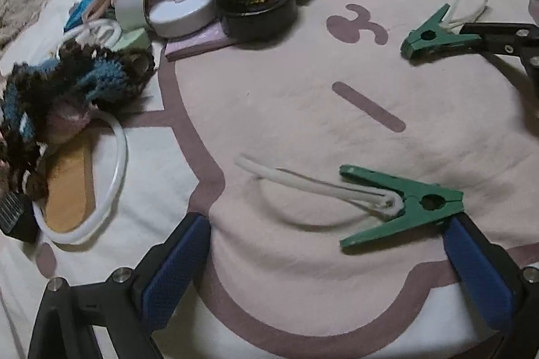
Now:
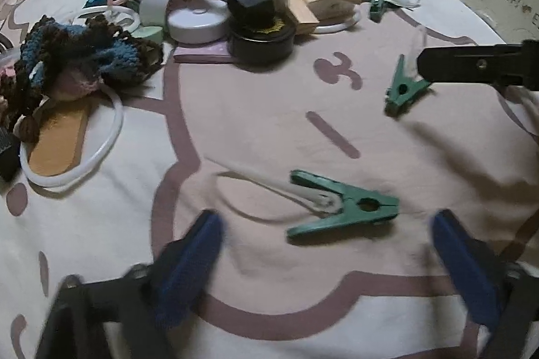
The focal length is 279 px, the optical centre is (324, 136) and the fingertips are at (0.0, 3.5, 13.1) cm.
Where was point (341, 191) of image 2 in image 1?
[400, 188]
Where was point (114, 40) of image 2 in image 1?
[94, 61]
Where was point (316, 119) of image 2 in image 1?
[346, 91]
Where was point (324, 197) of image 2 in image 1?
[381, 196]
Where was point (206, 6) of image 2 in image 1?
out of view
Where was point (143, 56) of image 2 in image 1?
[129, 68]
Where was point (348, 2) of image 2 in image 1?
out of view
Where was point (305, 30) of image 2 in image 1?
out of view
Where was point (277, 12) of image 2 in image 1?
out of view
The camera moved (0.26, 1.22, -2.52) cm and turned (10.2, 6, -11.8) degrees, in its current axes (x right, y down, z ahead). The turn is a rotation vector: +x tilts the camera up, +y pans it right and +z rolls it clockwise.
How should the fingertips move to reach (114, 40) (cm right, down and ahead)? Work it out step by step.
Same point in image 1: (94, 61)
Lens distortion: noticeable, but triangulation still works here
Corrected for the turn = (94, 61) rotated by (-10.2, -6, 11.8) degrees = (70, 58)
Disparity in x = 70 - 114 = -44 px
Pixels from centre = 70 - 324 = -254 px
Depth = (focal length × move right - pixels from centre × move ahead) / disparity = (279 × 0.26 - (-254) × (-2.52)) / (-44) = (72.54 - 640.08) / (-44) = -567.54 / (-44) = 12.9 cm
Right of the camera ≈ -13.0 cm
Down from the camera ≈ -6.0 cm
Offset = (right, down, depth) - fingertips = (-13.0, -6.0, 12.9) - (0.0, 3.5, 13.1) = (-13.0, -9.5, -0.2) cm
Between the fingers? no
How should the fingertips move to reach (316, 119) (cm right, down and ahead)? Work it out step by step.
Same point in image 1: (346, 91)
Lens distortion: small
Corrected for the turn = (346, 91) rotated by (-10.2, -6, 11.8) degrees = (320, 143)
Disparity in y = 143 - 119 = 24 px
Pixels from centre = 143 - 136 = 7 px
Depth = (focal length × move down - pixels from centre × move ahead) / disparity = (279 × 1.22 - 7 × (-2.52)) / 24 = (340.38 - (-17.64)) / 24 = 358.02 / 24 = 14.9 cm
Right of the camera = (x - centre x) × depth / focal length = (316 - 324) × 14.9 / 279 = -0.4 cm
Down from the camera = (y - centre y) × depth / focal length = (119 - 136) × 14.9 / 279 = -0.9 cm
Offset = (right, down, depth) - fingertips = (-0.4, -0.9, 14.9) - (0.0, 3.5, 13.1) = (-0.4, -4.4, 1.8) cm
Between the fingers? no
